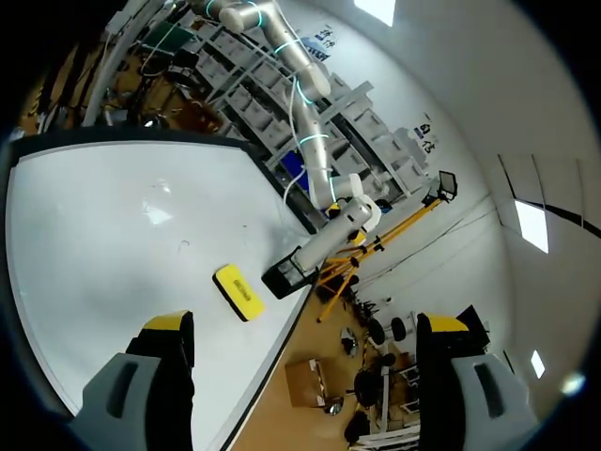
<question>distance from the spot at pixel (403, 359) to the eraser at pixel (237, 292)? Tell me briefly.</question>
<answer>Around 3.90 meters, point to point.</answer>
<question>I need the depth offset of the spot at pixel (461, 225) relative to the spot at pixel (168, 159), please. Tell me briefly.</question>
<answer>I'd say 1.75 meters.</answer>
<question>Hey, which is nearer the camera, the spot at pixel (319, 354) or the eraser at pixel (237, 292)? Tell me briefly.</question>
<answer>Looks like the eraser at pixel (237, 292).</answer>
